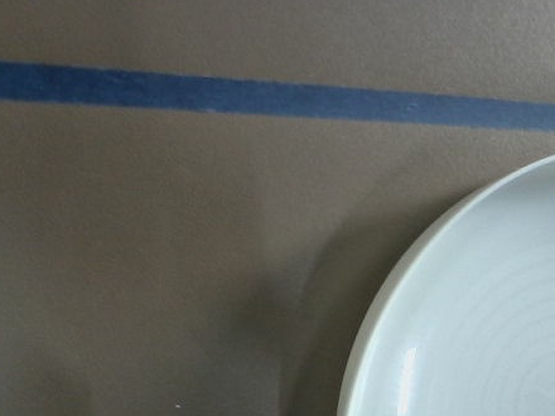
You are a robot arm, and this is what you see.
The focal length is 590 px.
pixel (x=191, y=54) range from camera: 17.0 cm.
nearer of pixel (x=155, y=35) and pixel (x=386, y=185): Pixel (x=155, y=35).
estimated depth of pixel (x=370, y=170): 19.3 cm.
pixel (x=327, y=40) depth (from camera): 18.3 cm.
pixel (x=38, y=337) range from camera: 16.5 cm.
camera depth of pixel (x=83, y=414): 17.2 cm.
